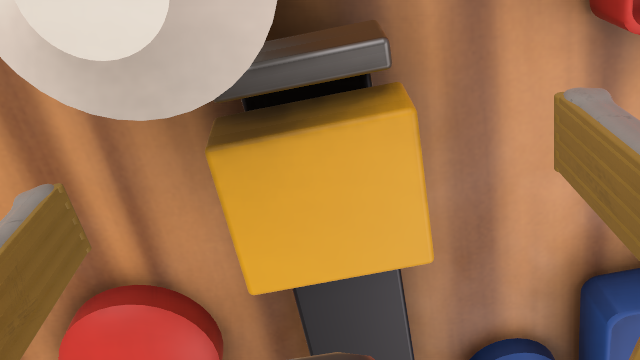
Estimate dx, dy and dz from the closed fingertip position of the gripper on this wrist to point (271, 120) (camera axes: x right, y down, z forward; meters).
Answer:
(-0.011, -0.016, 0.001)

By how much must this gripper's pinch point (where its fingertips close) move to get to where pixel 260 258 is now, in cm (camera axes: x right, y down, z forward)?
(-1.5, 2.7, 0.9)

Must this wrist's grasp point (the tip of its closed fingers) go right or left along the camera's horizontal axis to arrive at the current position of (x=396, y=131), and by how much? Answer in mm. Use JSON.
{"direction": "right", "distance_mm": 25}

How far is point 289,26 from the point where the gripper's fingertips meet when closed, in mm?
64

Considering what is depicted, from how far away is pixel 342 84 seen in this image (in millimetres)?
194

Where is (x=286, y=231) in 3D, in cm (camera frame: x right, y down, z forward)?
(-1.0, 1.6, 17.8)

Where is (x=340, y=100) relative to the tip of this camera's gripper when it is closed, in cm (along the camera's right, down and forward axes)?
(1.0, -2.3, 0.4)

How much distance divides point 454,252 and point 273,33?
0.125 m

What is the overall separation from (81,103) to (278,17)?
0.315ft

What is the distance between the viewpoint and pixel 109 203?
0.237 m

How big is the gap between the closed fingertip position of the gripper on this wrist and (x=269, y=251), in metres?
0.028

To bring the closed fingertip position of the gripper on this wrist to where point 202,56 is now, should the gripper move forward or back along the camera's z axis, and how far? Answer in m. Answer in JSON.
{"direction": "back", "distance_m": 0.054}

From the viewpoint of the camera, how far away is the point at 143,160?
0.751ft

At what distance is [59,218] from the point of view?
167 millimetres

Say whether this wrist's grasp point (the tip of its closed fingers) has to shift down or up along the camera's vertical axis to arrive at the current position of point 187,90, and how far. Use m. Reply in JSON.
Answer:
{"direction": "up", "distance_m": 0.018}

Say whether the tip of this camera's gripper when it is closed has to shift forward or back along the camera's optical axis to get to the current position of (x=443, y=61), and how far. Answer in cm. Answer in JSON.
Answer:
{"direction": "forward", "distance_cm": 4.3}

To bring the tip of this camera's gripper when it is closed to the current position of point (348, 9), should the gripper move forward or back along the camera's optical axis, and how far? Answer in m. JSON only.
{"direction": "forward", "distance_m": 0.032}

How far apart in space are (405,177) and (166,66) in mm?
82

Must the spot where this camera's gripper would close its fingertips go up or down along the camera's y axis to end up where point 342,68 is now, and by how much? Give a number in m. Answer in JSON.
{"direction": "up", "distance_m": 0.031}

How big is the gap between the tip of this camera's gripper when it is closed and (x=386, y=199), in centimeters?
2.5
